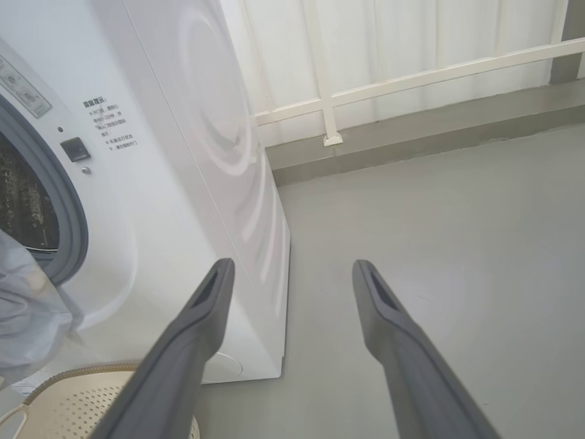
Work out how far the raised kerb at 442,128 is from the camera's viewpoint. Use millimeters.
The raised kerb at 442,128 sits about 1084 mm away.
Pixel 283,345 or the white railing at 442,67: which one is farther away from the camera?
The white railing at 442,67 is the more distant one.
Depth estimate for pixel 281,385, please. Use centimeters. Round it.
Maybe 52 cm.
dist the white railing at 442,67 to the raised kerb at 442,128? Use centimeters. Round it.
Around 22 cm, point to point.
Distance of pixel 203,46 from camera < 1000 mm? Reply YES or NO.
YES
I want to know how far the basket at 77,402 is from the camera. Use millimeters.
I'd say 490 mm.
